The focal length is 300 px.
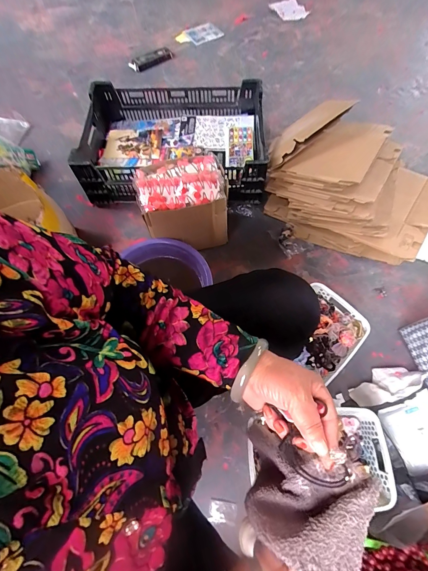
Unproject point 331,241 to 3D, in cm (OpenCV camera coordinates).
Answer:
(37.4, -14.1, 94.0)

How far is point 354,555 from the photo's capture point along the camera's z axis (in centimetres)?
25.6

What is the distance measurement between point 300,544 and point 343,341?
558 mm

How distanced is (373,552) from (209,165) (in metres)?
0.94

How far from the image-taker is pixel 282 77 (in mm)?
1296

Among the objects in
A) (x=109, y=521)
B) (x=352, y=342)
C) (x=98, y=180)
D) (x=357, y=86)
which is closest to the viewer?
(x=109, y=521)

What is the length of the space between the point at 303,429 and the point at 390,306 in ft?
2.49

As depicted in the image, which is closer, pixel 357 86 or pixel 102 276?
pixel 102 276

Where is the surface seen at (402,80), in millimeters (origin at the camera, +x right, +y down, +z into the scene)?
(840, -911, 1312)

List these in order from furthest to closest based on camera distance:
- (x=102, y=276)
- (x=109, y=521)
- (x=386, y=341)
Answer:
(x=386, y=341)
(x=102, y=276)
(x=109, y=521)

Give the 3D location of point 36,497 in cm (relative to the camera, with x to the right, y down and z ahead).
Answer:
(-10.3, 12.3, 17.3)

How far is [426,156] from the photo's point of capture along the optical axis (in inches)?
43.97

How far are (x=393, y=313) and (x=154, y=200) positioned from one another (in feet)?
2.50

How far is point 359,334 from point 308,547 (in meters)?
0.58

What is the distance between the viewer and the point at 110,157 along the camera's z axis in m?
1.09

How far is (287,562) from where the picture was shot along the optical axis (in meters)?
0.26

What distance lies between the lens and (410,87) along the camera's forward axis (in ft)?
4.25

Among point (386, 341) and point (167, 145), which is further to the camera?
point (167, 145)

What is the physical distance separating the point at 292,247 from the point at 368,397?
1.540ft

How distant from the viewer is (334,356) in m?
0.75

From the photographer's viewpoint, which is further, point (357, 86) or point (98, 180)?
point (357, 86)

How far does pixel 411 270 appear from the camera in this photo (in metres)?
0.93

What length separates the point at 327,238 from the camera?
938 mm
